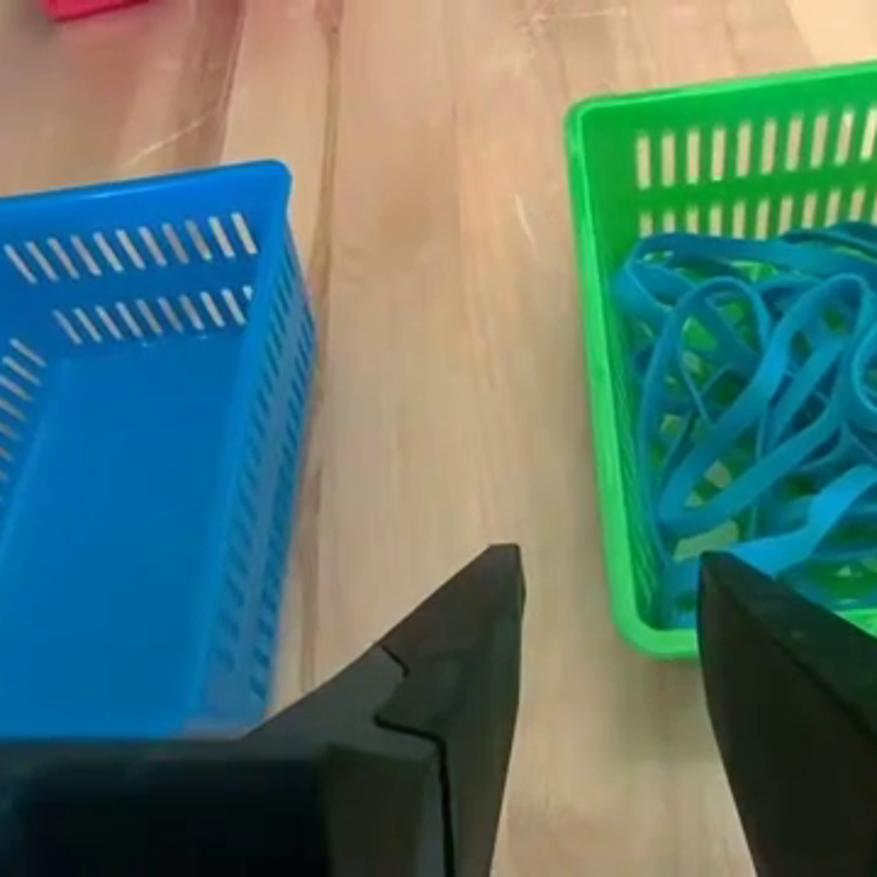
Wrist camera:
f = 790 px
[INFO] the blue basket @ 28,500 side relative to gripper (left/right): Left.
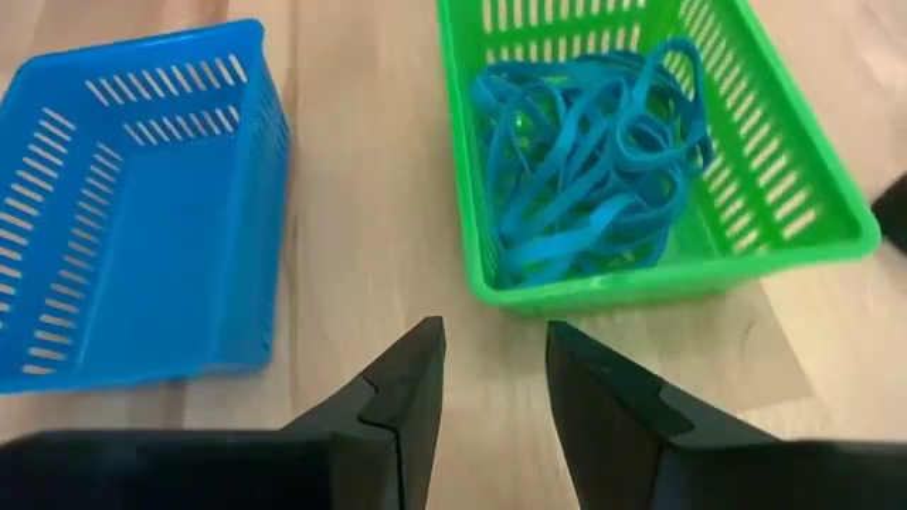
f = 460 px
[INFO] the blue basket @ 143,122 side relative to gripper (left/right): Left.
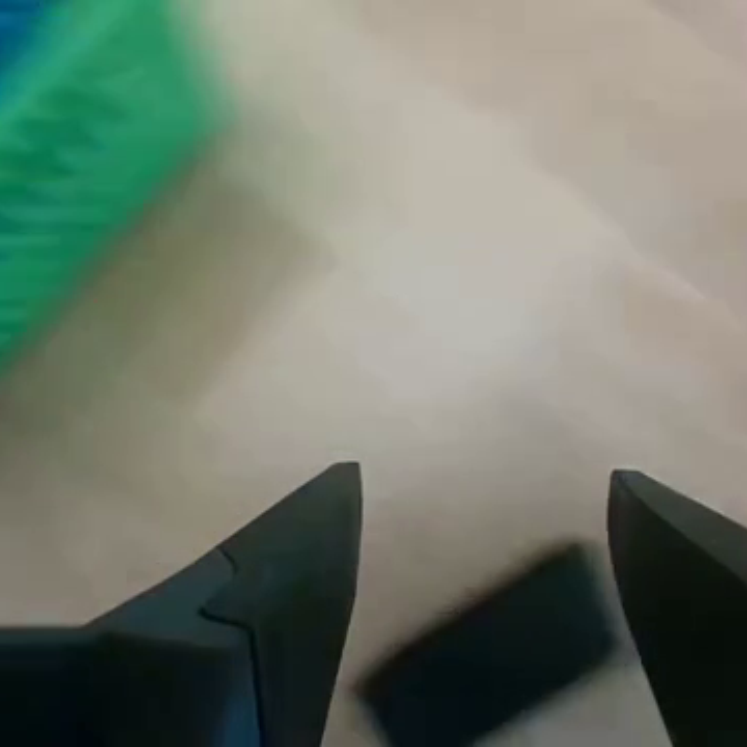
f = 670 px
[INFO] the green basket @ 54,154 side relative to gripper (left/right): Left.
